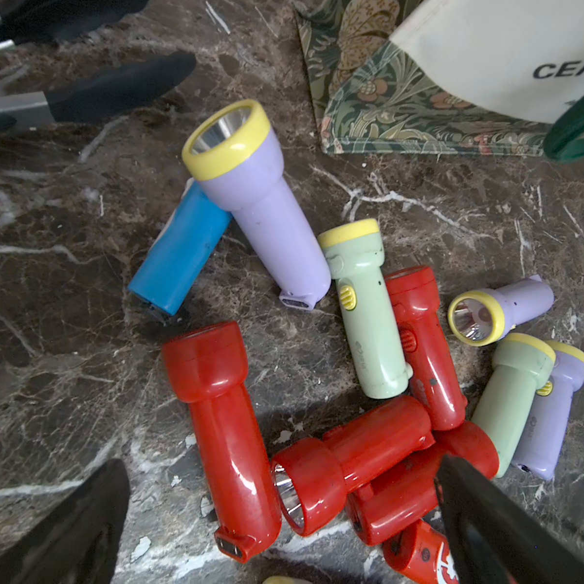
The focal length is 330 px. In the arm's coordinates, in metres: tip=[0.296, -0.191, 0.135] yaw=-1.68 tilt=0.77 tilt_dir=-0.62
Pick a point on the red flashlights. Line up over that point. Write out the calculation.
Red flashlights: at (224, 419)
Going straight down, the gripper lands at: (210, 421)
Gap right in the image ~ 0.007 m
Gap up in the image ~ 0.002 m
Image right, in the arm's axes = (cos(yaw), sin(yaw)) = (cos(-1.68), sin(-1.68)) = (-0.109, -0.994)
Image up, in the arm's axes = (-sin(yaw), cos(yaw)) = (0.994, -0.109)
Move = gap right * image right + gap up * image up = 0.007 * (-0.109, -0.994) + 0.002 * (0.994, -0.109) = (0.001, -0.007) m
New position = tip + move = (0.296, -0.191) + (0.001, -0.007) = (0.297, -0.198) m
Length of the move = sqrt(0.001**2 + (-0.007)**2) = 0.007 m
Already lined up (within 0.02 m)? 0.007 < 0.02, so yes
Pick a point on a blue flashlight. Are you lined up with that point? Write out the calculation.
Blue flashlight: at (181, 253)
Going straight down, the gripper lands at: (210, 421)
Gap right in the image ~ -0.020 m
Gap up in the image ~ 0.085 m
Image right, in the arm's axes = (cos(yaw), sin(yaw)) = (cos(-1.68), sin(-1.68)) = (-0.109, -0.994)
Image up, in the arm's axes = (-sin(yaw), cos(yaw)) = (0.994, -0.109)
Move = gap right * image right + gap up * image up = -0.020 * (-0.109, -0.994) + 0.085 * (0.994, -0.109) = (0.087, 0.011) m
New position = tip + move = (0.296, -0.191) + (0.087, 0.011) = (0.383, -0.180) m
Length of the move = sqrt(0.087**2 + 0.011**2) = 0.088 m
Lined up (within 0.02 m)? 0.088 >= 0.02, so no
